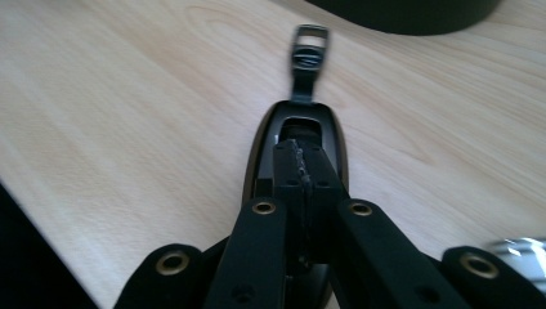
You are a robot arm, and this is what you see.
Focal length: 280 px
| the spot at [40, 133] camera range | 5.4 inches. |
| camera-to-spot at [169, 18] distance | 7.1 inches. |
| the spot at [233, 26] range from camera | 6.9 inches. |
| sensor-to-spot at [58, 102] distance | 5.7 inches. |
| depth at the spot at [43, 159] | 5.1 inches. |
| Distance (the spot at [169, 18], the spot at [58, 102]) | 3.3 inches. |
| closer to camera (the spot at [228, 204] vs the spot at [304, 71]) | The spot at [228, 204]. |
